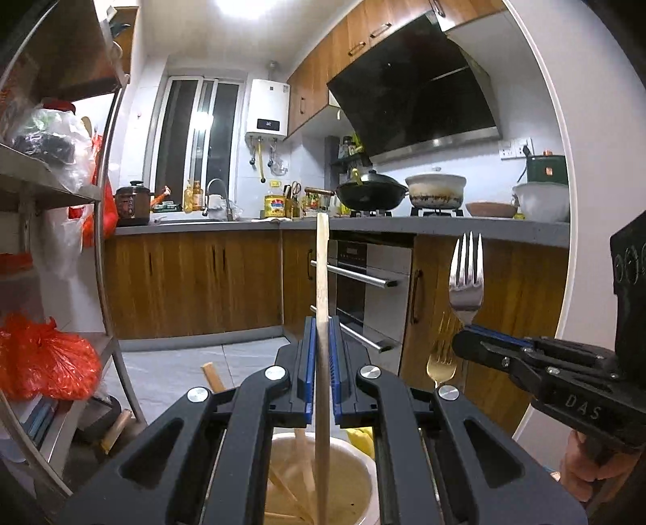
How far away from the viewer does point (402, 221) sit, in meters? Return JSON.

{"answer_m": 0.627}

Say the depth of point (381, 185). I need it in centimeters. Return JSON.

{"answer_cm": 105.2}

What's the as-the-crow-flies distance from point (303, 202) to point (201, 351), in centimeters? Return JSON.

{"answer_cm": 128.7}

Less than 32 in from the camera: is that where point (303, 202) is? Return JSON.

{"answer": false}

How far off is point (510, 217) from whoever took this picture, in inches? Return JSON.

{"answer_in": 20.4}

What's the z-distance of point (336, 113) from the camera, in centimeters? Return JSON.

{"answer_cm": 140.5}

